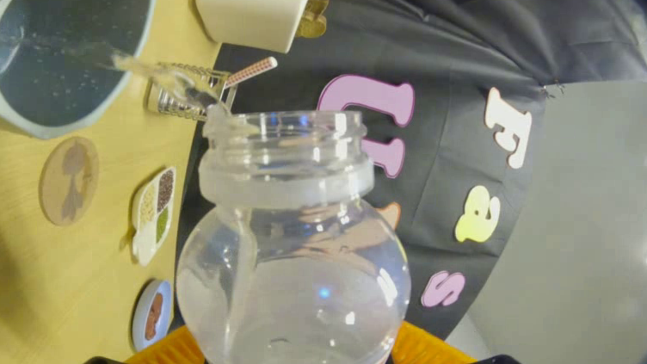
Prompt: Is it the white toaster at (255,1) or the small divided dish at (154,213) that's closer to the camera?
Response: The white toaster

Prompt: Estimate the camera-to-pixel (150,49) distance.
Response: About 245 millimetres

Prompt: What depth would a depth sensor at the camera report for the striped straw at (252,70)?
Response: About 280 millimetres

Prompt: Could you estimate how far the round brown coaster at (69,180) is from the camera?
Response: About 155 millimetres

